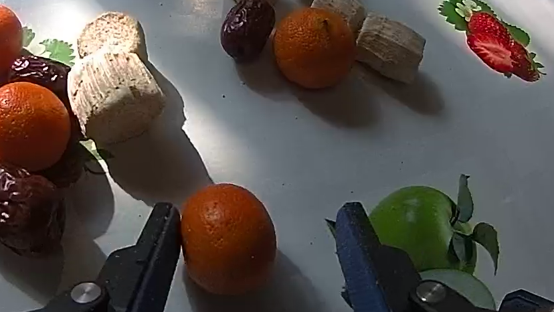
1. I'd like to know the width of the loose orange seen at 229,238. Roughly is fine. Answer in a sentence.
For the loose orange seen at 229,238, the width is 26 mm.
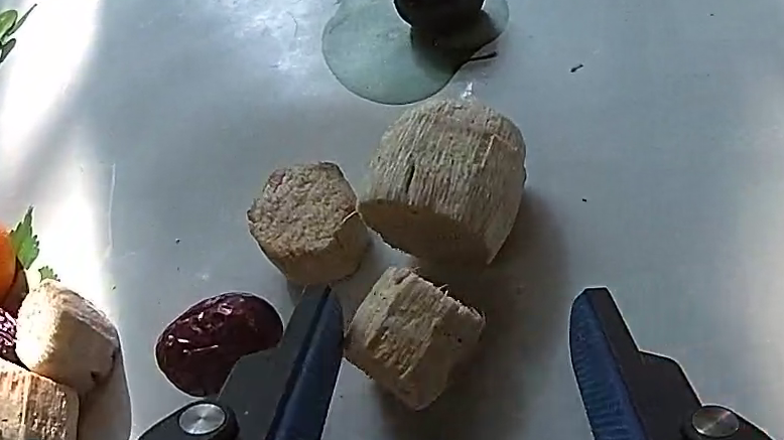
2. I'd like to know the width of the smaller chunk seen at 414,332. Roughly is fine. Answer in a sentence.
For the smaller chunk seen at 414,332, the width is 23 mm.
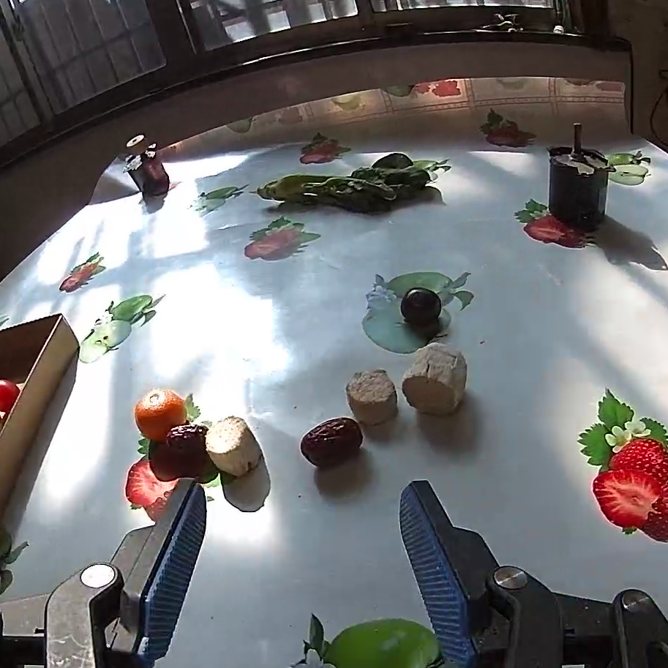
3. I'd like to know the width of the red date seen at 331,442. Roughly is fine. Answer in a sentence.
For the red date seen at 331,442, the width is 23 mm.
